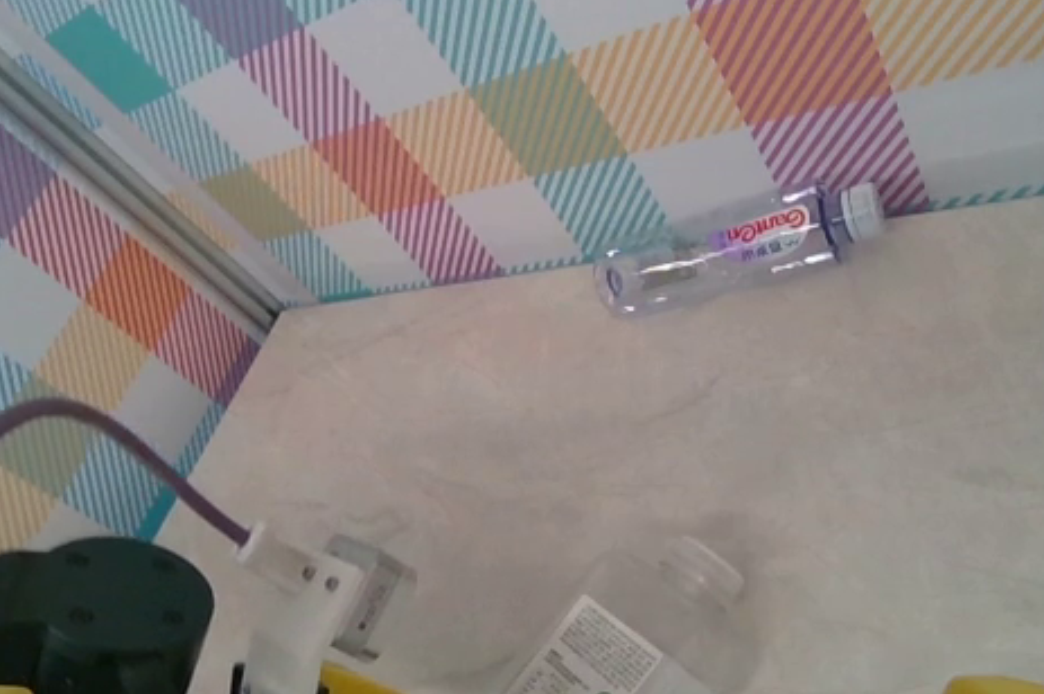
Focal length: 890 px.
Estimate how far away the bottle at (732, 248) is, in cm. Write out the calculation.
True size ≈ 18.4 cm
Opposite edges: (598, 288), (881, 205)
Size in the image = sqrt((881 - 598)^2 + (288 - 205)^2) = 295 px
Distance from the camera = focal length * true size / size in the image = 890 * 18.4 / 295 = 55.5 cm
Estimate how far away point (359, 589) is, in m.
0.345
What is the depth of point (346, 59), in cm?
63.9
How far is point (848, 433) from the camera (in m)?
0.482
